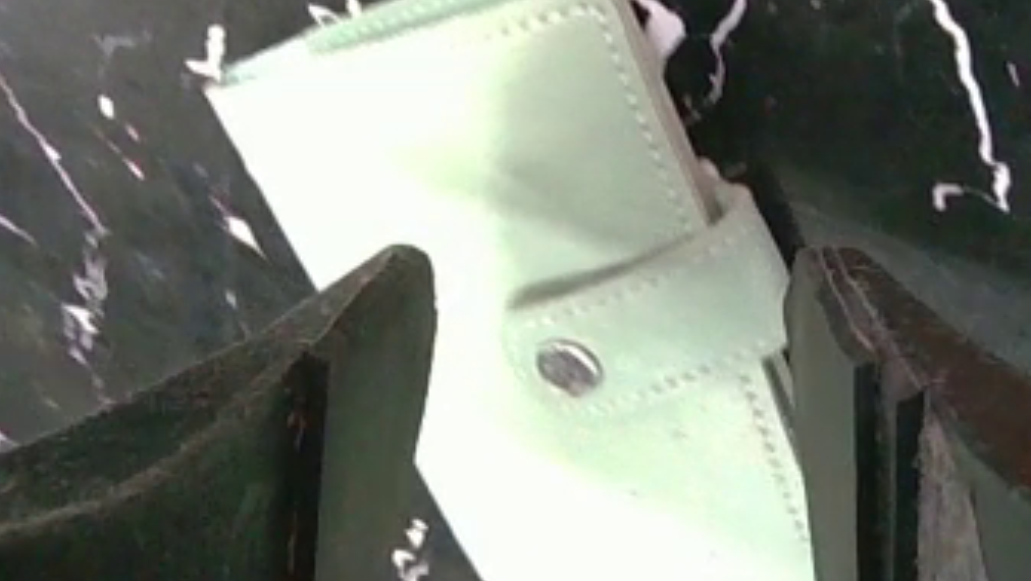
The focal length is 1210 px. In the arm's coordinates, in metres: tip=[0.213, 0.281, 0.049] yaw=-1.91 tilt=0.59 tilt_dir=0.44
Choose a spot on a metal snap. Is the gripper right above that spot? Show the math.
Metal snap: pixel (567, 365)
Going straight down, the gripper lands at: (673, 197)
Gap right in the picture ≈ -0.013 m
Gap up in the picture ≈ -0.029 m
Picture right, in the arm's axes = (cos(yaw), sin(yaw)) = (cos(-1.91), sin(-1.91)) = (-0.333, -0.943)
Picture up, in the arm's axes = (-sin(yaw), cos(yaw)) = (0.943, -0.333)
Move = gap right × picture right + gap up × picture up = -0.013 × (-0.333, -0.943) + (-0.029) × (0.943, -0.333) = (-0.023, 0.022) m
New position = tip + move = (0.213, 0.281) + (-0.023, 0.022) = (0.190, 0.303) m
Length of the move = √((-0.023)² + 0.022²) = 0.032 m
Lined up (within 0.02 m)? 0.032 ≥ 0.02, so no
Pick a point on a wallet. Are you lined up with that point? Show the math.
Wallet: pixel (484, 120)
Going straight down, the gripper lands at: (673, 197)
Gap right in the picture ≈ -0.026 m
Gap up in the picture ≈ 0.008 m
Picture right, in the arm's axes = (cos(yaw), sin(yaw)) = (cos(-1.91), sin(-1.91)) = (-0.333, -0.943)
Picture up, in the arm's axes = (-sin(yaw), cos(yaw)) = (0.943, -0.333)
Move = gap right × picture right + gap up × picture up = -0.026 × (-0.333, -0.943) + 0.008 × (0.943, -0.333) = (0.016, 0.022) m
New position = tip + move = (0.213, 0.281) + (0.016, 0.022) = (0.229, 0.303) m
Length of the move = √(0.016² + 0.022²) = 0.027 m
Lined up (within 0.02 m)? 0.027 ≥ 0.02, so no
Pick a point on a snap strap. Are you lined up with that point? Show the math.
Snap strap: pixel (689, 313)
Going straight down, the gripper lands at: (673, 197)
Gap right in the picture ≈ 0.004 m
Gap up in the picture ≈ -0.017 m
Picture right, in the arm's axes = (cos(yaw), sin(yaw)) = (cos(-1.91), sin(-1.91)) = (-0.333, -0.943)
Picture up, in the arm's axes = (-sin(yaw), cos(yaw)) = (0.943, -0.333)
Move = gap right × picture right + gap up × picture up = 0.004 × (-0.333, -0.943) + (-0.017) × (0.943, -0.333) = (-0.017, 0.002) m
New position = tip + move = (0.213, 0.281) + (-0.017, 0.002) = (0.196, 0.283) m
Length of the move = √((-0.017)² + 0.002²) = 0.017 m
Lined up (within 0.02 m)? 0.017 < 0.02, so yes
